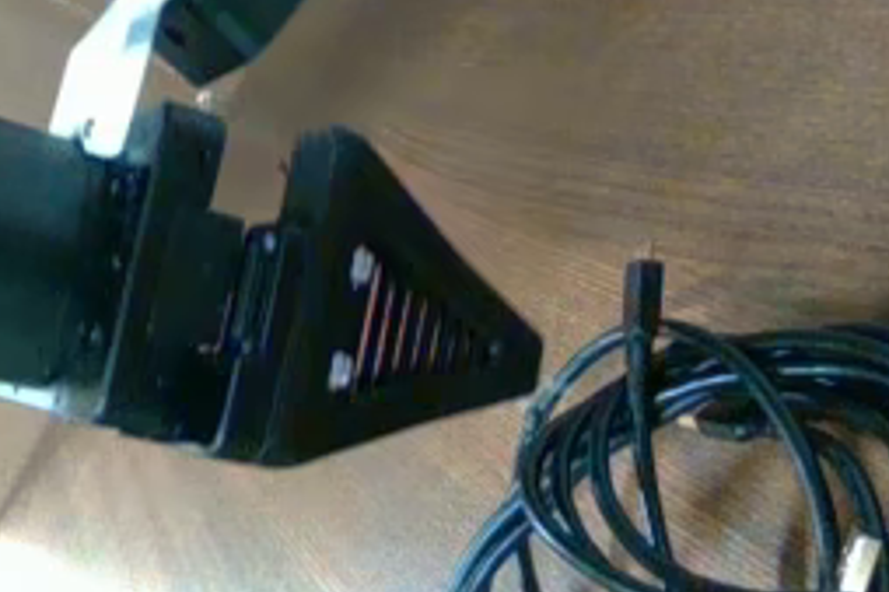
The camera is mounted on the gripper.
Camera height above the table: 24.4 centimetres.
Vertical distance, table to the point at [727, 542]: 0.0 centimetres.
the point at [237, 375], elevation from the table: 16.2 centimetres.
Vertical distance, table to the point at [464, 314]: 11.8 centimetres.
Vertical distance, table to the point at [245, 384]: 16.1 centimetres.
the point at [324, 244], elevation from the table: 16.1 centimetres.
